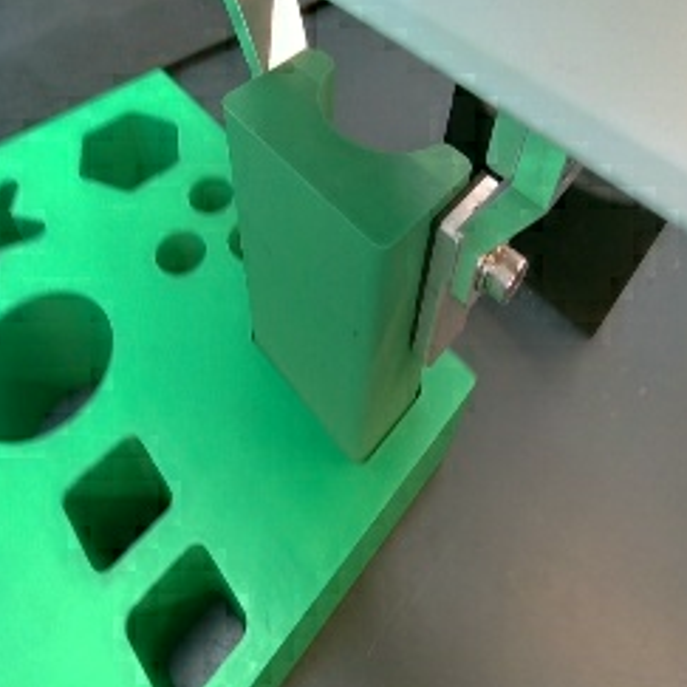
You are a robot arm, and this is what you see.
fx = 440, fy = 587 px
The surface at (637, 660) appears at a camera distance of 177 millimetres.
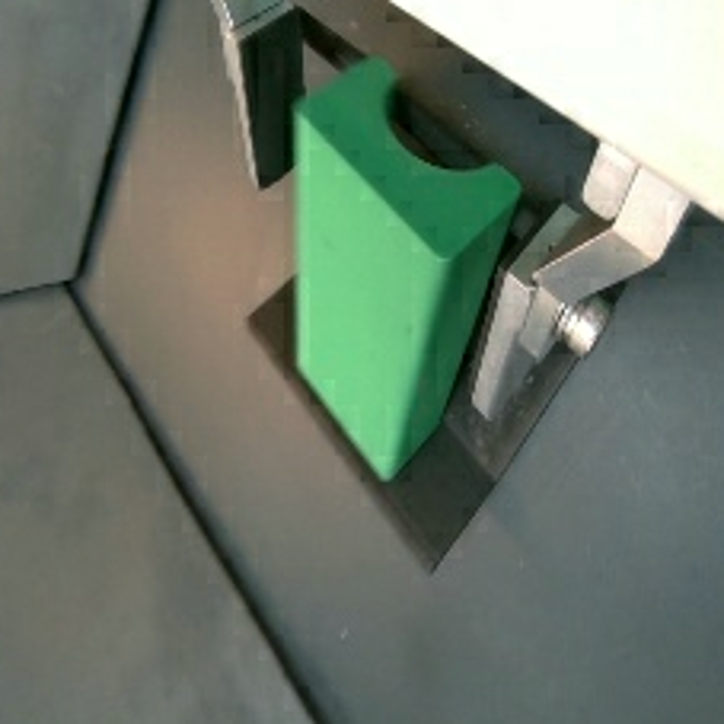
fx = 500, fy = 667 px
The surface at (371, 664) appears at a camera distance of 259 millimetres.
